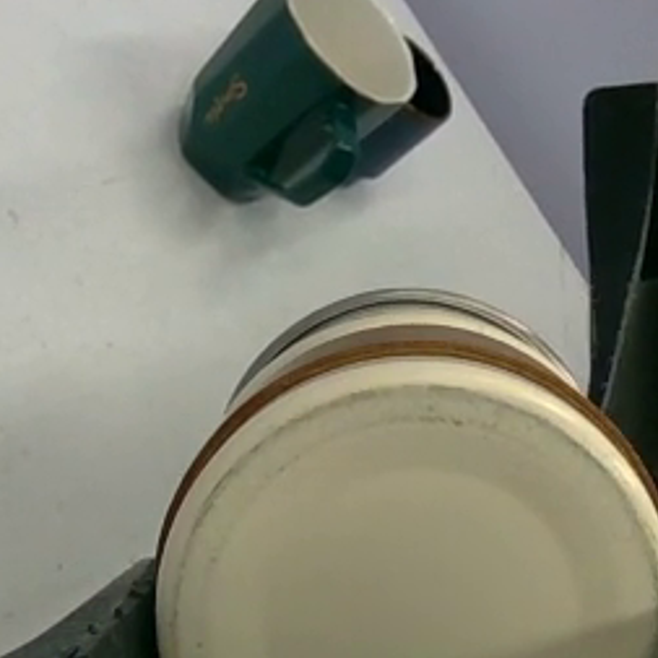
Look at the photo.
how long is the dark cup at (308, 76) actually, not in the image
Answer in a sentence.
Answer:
The longest side of the dark cup at (308, 76) is approximately 0.126 meters.
